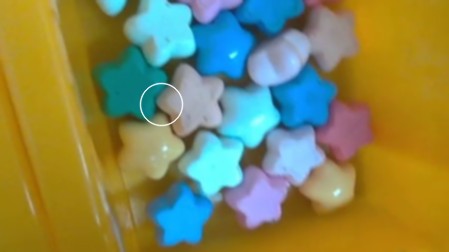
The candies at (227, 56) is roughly 21 mm across.
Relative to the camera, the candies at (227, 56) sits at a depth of 138 mm.
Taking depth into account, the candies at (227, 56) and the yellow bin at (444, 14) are 66 mm apart.
